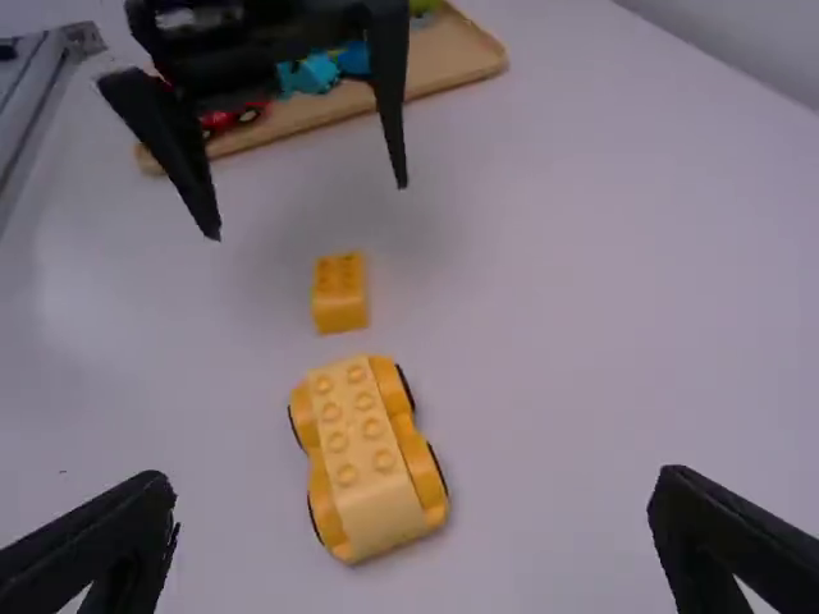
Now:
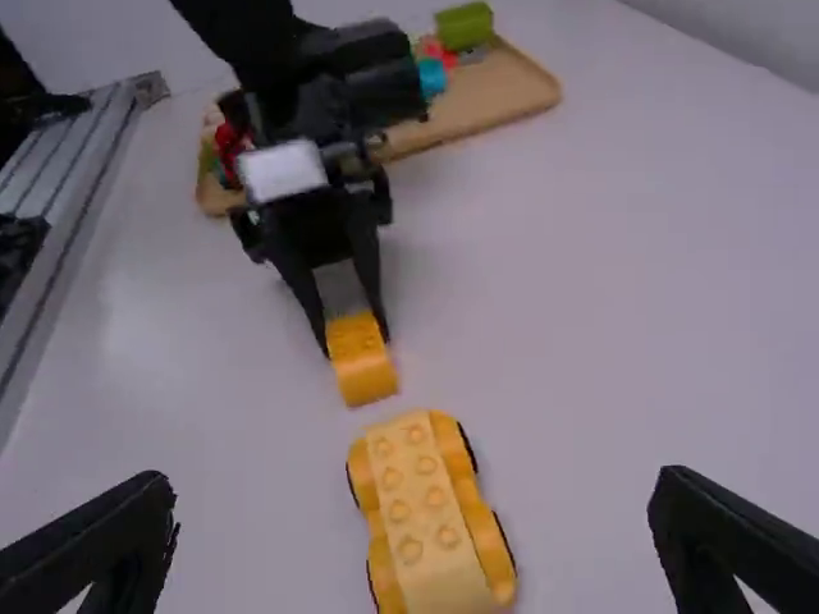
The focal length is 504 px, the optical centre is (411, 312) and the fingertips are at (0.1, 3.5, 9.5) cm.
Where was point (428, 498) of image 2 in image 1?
[365, 429]
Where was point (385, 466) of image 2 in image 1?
[325, 401]
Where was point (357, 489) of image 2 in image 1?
[299, 427]
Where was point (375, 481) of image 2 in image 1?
[315, 416]
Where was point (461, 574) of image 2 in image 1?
[395, 495]
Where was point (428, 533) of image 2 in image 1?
[365, 460]
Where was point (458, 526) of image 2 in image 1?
[394, 453]
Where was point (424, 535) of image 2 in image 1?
[361, 461]
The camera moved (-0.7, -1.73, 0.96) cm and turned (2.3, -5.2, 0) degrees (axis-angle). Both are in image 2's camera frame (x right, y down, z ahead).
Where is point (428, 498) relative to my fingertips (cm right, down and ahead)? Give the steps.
Same point in image 1: (365, 429)
Lens distortion: small
Without the rotation = (365, 429) rotated by (-2.3, 5.2, 0) degrees = (411, 450)
Parallax in y = 450 − 498 = -48 px
Pixels from centre = 450 − 312 = 138 px
Depth = (focal length × move down − pixels from centre × move ahead) / parallax = (504 × (-1.73) − 138 × 0.96) / (-48) = (-871.92 − 132.48) / (-48) = -1004.4 / (-48) = 20.9 cm
Right of the camera = (x − centre x) × depth / focal length = (428 − 411) × 20.9 / 504 = 0.7 cm
Down from the camera = (y − centre y) × depth / focal length = (498 − 312) × 20.9 / 504 = 7.7 cm
From the fingertips = (right, down, depth) − fingertips = (0.7, 7.7, 20.9) − (0.1, 3.5, 9.5) = (0.6, 4.2, 11.4) cm
Between the fingers? no
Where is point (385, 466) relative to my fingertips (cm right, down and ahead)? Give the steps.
Same point in image 1: (325, 401)
Lens distortion: small
Without the rotation = (325, 401) rotated by (-2.3, 5.2, 0) degrees = (371, 421)
Parallax in y = 421 − 466 = -45 px
Pixels from centre = 421 − 312 = 109 px
Depth = (focal length × move down − pixels from centre × move ahead) / parallax = (504 × (-1.73) − 109 × 0.96) / (-45) = (-871.92 − 104.64) / (-45) = -976.56 / (-45) = 21.7 cm
Right of the camera = (x − centre x) × depth / focal length = (385 − 411) × 21.7 / 504 = -1.1 cm
Down from the camera = (y − centre y) × depth / focal length = (466 − 312) × 21.7 / 504 = 6.6 cm
From the fingertips = (right, down, depth) − fingertips = (-1.1, 6.6, 21.7) − (0.1, 3.5, 9.5) = (-1.2, 3.1, 12.2) cm
Between the fingers? no
